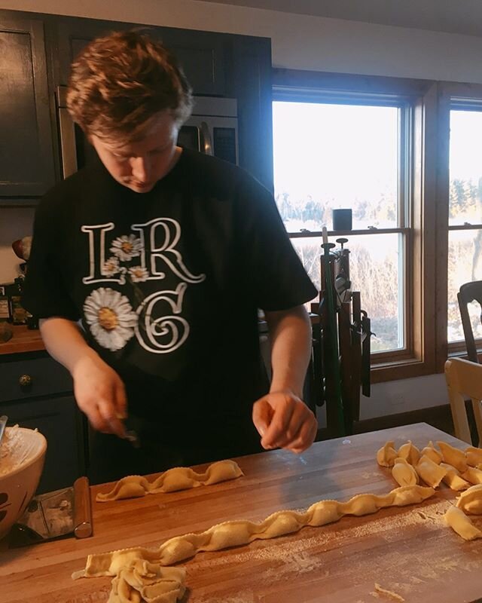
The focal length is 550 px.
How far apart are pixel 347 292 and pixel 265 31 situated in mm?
1275

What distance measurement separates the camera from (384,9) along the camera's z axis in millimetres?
2539

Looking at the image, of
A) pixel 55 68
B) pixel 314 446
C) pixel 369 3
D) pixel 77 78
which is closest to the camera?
pixel 77 78

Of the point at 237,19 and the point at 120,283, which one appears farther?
the point at 237,19

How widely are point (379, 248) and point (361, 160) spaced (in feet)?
1.55

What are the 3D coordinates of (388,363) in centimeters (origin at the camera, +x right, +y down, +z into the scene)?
(80, 34, 299)

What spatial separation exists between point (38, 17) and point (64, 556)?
178 centimetres

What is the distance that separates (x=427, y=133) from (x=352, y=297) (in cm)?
113

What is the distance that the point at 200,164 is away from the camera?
97 centimetres

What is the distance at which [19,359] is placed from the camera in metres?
1.75

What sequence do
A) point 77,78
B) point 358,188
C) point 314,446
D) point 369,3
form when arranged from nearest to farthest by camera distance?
point 77,78, point 314,446, point 369,3, point 358,188

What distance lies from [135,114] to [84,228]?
0.25 metres

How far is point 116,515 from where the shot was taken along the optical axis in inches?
32.1

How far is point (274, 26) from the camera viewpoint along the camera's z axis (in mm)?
2541

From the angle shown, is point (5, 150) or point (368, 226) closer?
point (5, 150)

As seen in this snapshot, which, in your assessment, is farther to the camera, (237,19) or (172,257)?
(237,19)

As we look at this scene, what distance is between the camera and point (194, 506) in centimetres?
83

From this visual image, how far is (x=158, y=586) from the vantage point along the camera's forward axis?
62cm

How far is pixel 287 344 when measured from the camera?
0.90 metres

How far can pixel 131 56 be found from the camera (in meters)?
0.77

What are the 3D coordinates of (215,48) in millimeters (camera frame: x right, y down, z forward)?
(-93, -931, 2025)

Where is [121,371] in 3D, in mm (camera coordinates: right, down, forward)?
(-205, 119, 942)

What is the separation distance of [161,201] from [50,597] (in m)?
0.60
